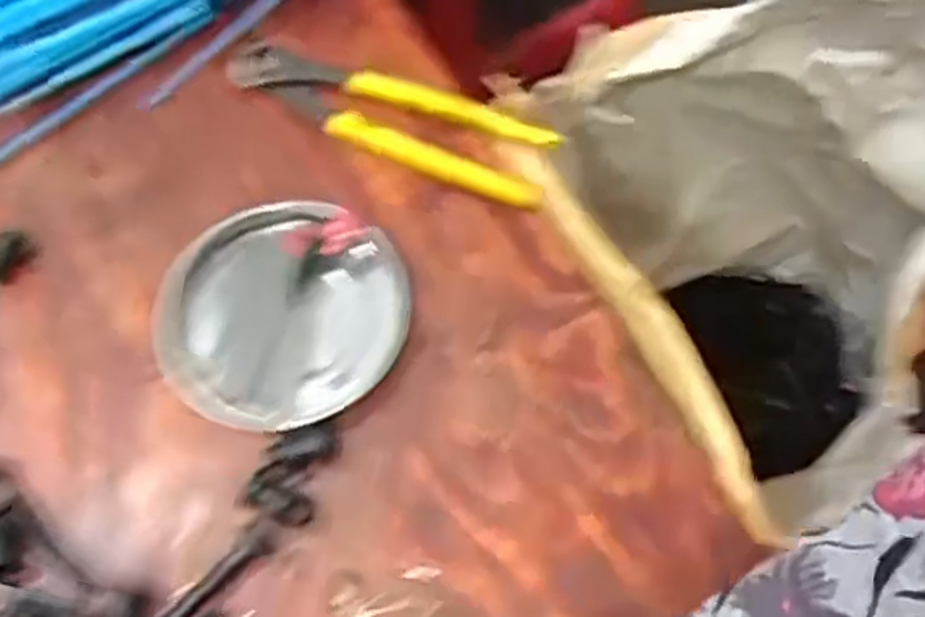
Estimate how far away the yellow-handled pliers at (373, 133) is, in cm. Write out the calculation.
Opposite edges: (229, 67), (538, 190)
Physical size across the view ≈ 20.5 cm
Size in pixels = sqrt((538 - 229)^2 + (190 - 67)^2) = 333 px
Focal length ≈ 920 px
Distance = focal length * physical size / size in pixels = 920 * 20.5 / 333 = 56.6 cm
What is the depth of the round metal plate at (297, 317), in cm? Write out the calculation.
Opposite edges: (152, 320), (412, 320)
Physical size across the view ≈ 15.0 cm
Size in pixels = 412 - 152 = 260 px
Distance = focal length * physical size / size in pixels = 920 * 15.0 / 260 = 53.1 cm
